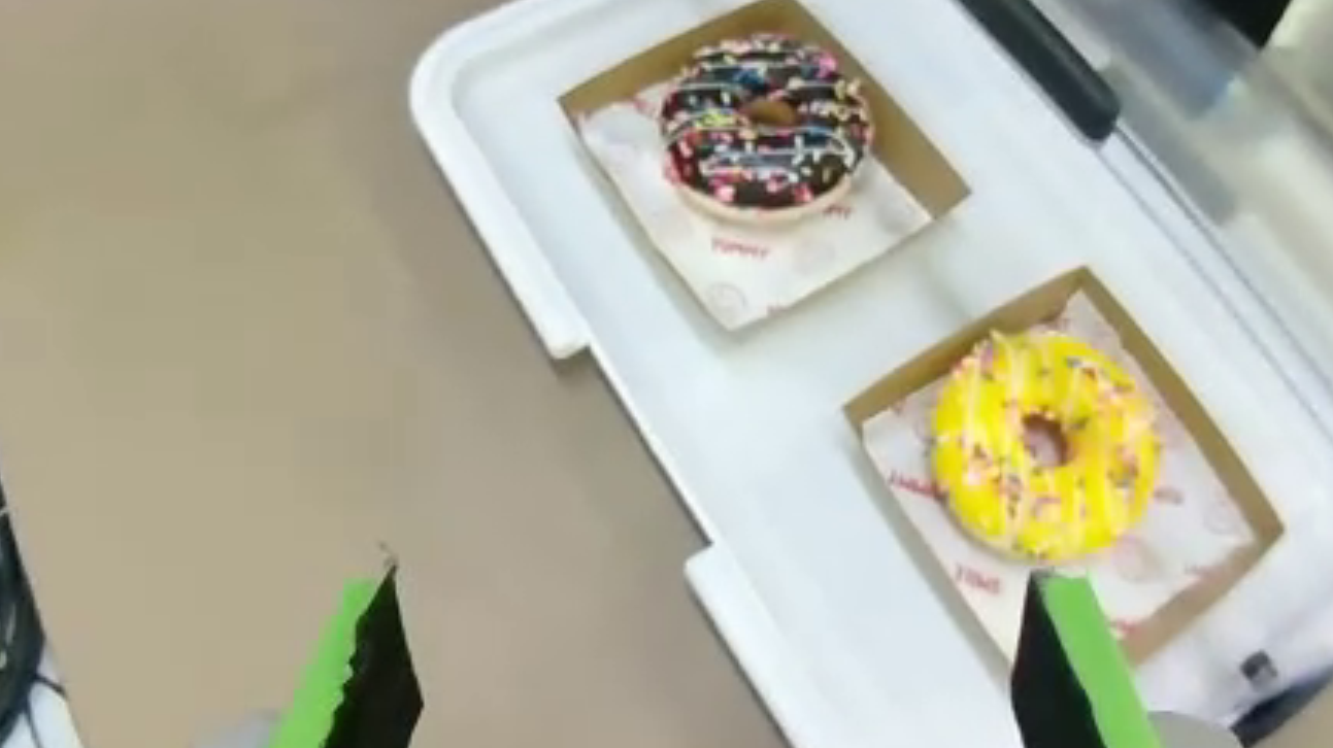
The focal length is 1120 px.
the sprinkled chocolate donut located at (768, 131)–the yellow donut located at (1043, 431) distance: 17.2 cm.
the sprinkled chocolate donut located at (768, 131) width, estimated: 9.0 cm.
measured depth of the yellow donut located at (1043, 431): 42.6 cm.
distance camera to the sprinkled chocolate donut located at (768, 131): 47.9 cm.
